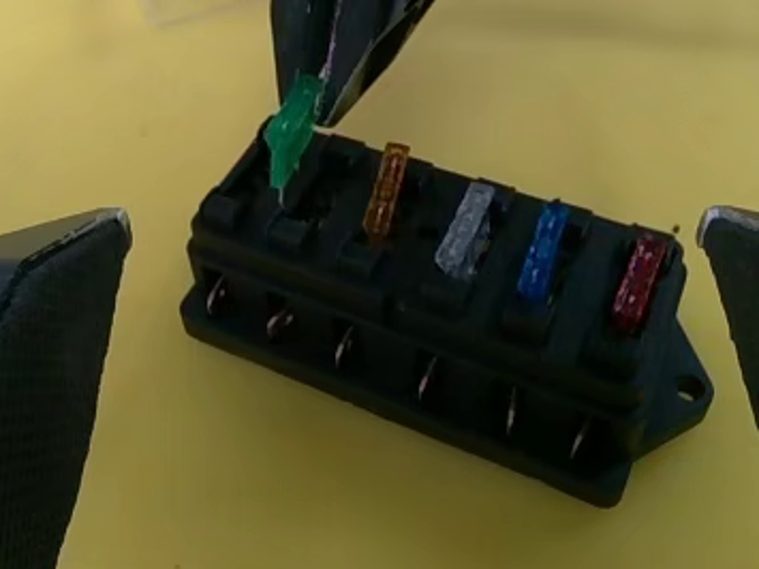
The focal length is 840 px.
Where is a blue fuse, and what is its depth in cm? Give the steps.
Position in the image: (541, 257)
Endpoints: (528, 303), (560, 201)
Apparent size = sqrt((560 - 528)**2 + (303 - 201)**2) = 107 px
True size ~ 2.0 cm
Distance from the camera = focal length * true size / apparent size = 840 * 2.0 / 107 = 15.7 cm
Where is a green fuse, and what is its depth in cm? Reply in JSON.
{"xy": [289, 127], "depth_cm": 14.9}
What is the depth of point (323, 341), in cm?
17.0
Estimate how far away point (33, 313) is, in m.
0.075
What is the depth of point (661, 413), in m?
0.156
